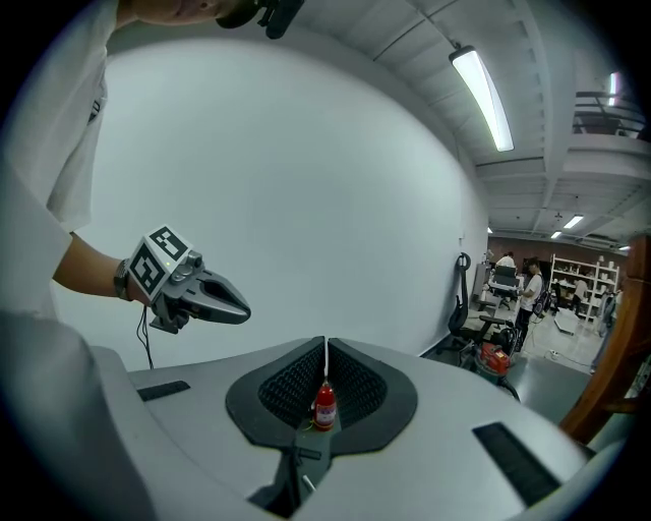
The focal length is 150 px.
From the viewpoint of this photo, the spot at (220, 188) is 44 cm away.
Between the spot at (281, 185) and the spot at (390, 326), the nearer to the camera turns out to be the spot at (281, 185).
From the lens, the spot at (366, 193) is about 71 cm away.
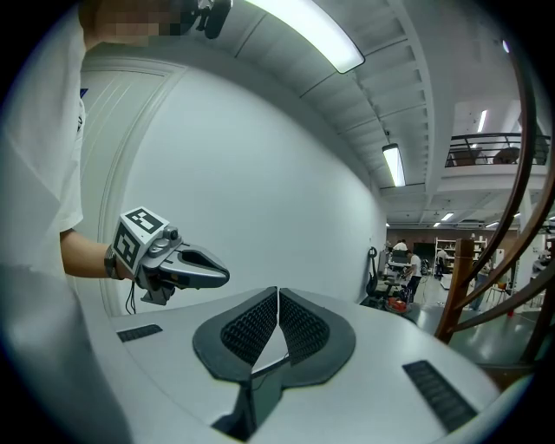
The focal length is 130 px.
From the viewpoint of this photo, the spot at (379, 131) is 121 cm away.
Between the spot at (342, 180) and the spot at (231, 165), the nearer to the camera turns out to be the spot at (231, 165).
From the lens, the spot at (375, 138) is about 134 cm away.
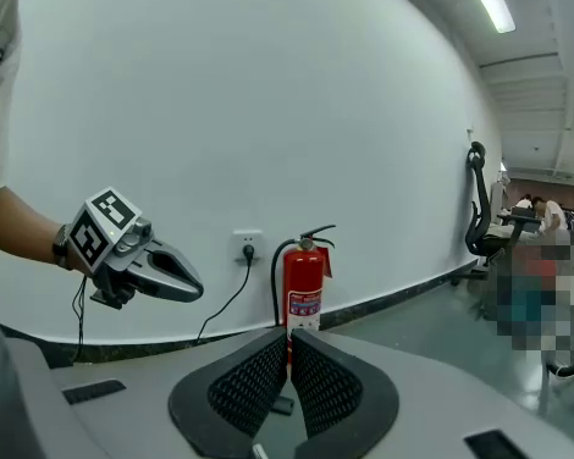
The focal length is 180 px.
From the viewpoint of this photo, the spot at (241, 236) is 55 cm away.
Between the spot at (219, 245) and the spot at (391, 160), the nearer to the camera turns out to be the spot at (219, 245).
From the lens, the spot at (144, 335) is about 47 cm away.
